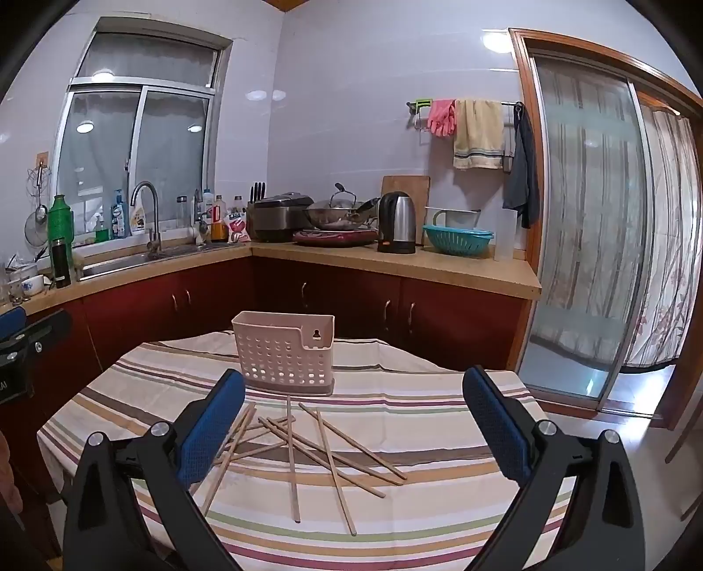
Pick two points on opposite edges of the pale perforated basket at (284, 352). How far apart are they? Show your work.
Physical size ≈ 15.5 cm
Edges: (281, 393), (284, 313)
Size in the image = sqrt((284 - 281)^2 + (393 - 313)^2) = 80 px
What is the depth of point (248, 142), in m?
1.562
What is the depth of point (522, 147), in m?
0.851
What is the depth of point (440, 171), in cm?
117.0
